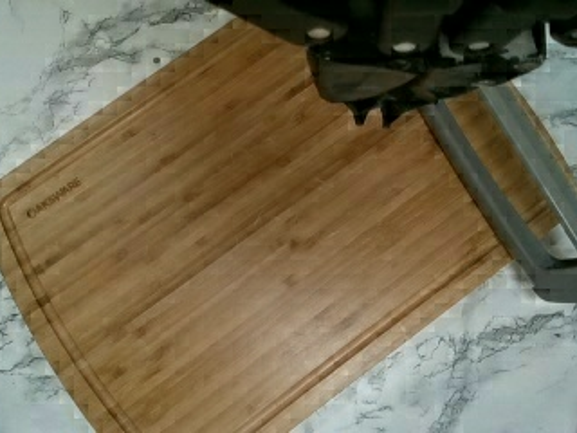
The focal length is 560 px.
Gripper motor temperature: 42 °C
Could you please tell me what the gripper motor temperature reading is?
It is 42 °C.
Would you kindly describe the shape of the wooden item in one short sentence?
It is roughly rectangular, with a gently curved edge at one end.
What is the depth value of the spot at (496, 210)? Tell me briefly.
Roughly 0.423 metres from the viewpoint.
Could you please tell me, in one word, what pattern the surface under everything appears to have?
Marble
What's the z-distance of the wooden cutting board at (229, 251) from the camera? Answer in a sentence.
It's roughly 0.438 metres from the lens.
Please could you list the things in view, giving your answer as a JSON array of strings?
["wooden cutting board", "grey frame-like object", "black gripper", "marble-patterned surface"]
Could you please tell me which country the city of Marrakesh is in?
Marrakesh is in Morocco.
